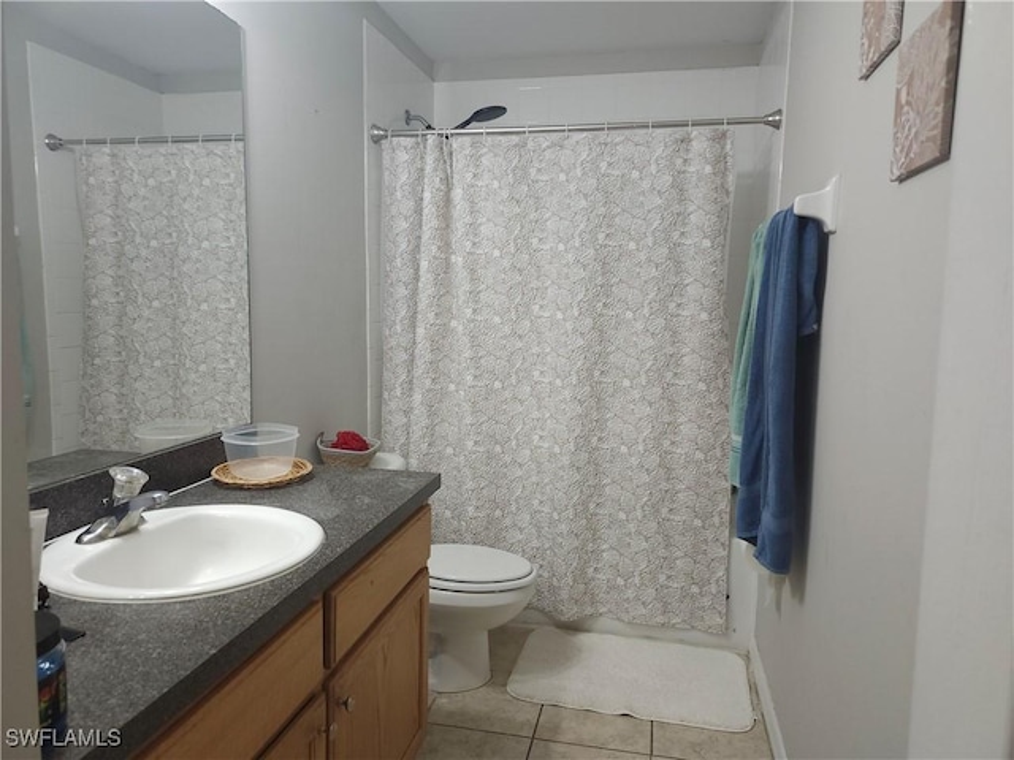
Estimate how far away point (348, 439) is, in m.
2.088
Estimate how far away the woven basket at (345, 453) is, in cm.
204.3
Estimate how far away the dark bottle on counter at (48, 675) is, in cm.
62.6
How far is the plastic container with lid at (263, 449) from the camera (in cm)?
164.8
